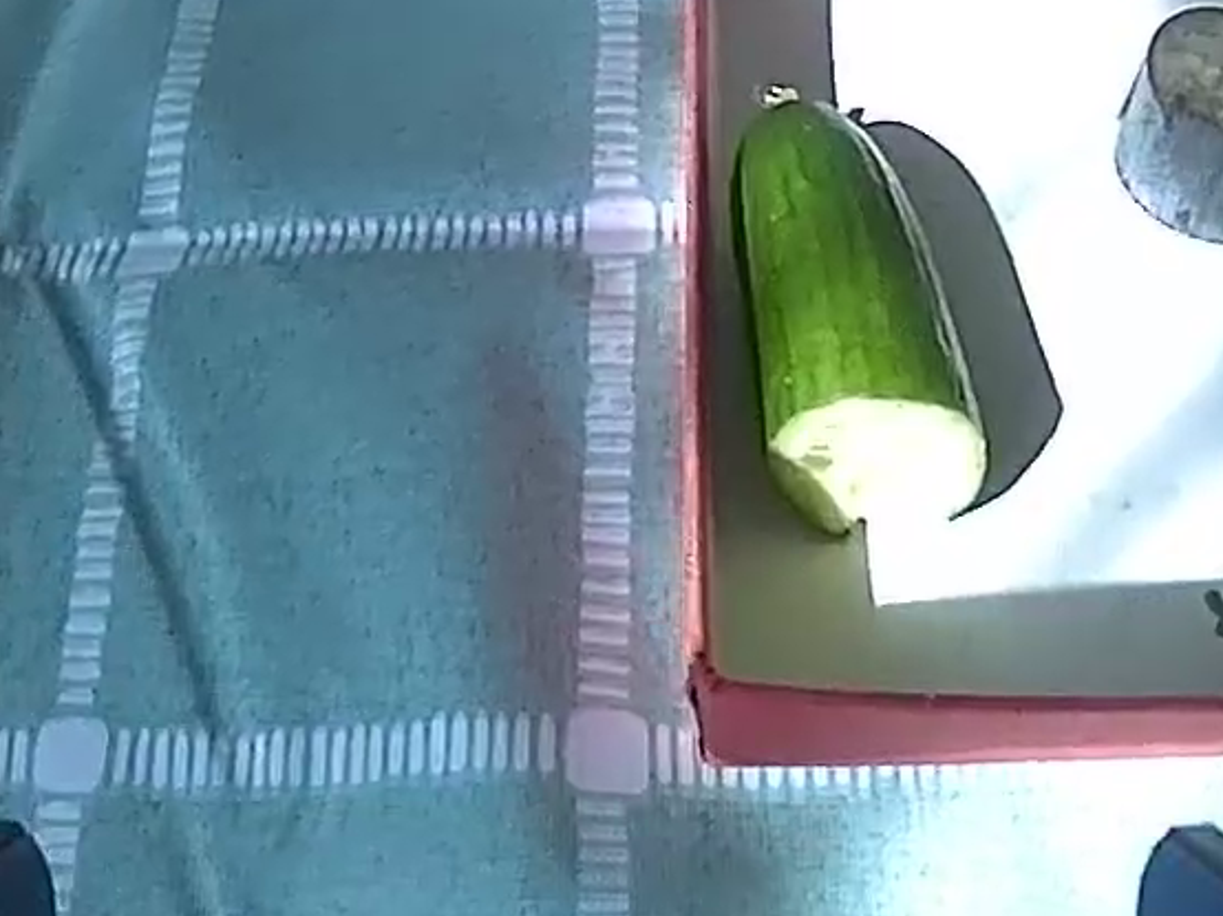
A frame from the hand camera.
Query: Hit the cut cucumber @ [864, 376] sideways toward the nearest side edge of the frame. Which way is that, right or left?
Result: Right.
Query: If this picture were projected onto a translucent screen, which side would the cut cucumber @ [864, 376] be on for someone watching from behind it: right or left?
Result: Left.
